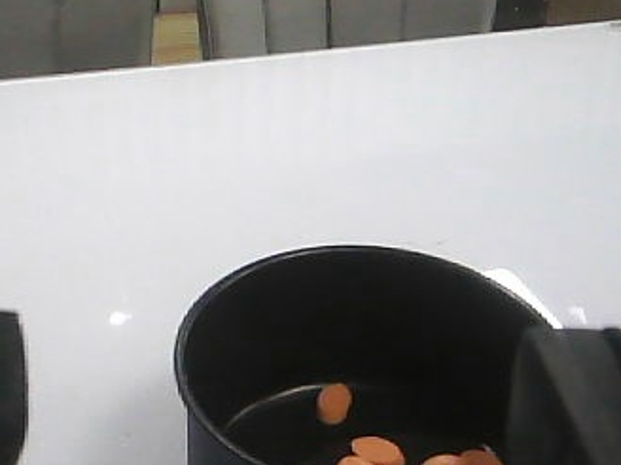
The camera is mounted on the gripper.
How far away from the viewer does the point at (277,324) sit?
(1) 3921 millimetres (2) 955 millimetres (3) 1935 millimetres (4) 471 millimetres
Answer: 4
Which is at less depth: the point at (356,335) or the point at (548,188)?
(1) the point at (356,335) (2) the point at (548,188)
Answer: 1
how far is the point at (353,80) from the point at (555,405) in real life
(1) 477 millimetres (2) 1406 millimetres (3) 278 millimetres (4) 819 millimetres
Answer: 4
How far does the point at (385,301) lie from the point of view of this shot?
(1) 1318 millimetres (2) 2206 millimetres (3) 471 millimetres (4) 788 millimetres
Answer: 3
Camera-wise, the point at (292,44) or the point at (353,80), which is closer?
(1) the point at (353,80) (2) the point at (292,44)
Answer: 1
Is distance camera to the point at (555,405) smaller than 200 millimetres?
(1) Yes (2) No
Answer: 1
